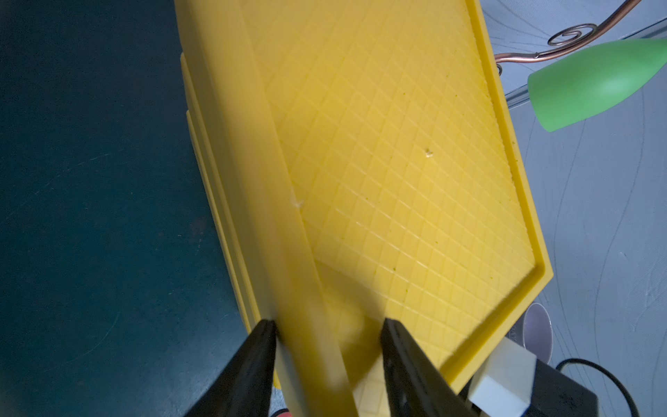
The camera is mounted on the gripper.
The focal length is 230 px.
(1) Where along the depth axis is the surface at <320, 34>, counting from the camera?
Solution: 95 millimeters
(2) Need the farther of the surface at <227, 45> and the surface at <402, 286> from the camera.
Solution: the surface at <402, 286>
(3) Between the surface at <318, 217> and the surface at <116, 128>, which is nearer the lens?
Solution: the surface at <318, 217>
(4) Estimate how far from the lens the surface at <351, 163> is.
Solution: 96 millimeters
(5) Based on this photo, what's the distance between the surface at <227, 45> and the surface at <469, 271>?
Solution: 141 millimeters
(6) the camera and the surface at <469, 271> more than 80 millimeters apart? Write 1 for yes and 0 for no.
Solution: 1
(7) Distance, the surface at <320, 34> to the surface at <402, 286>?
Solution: 105 millimeters
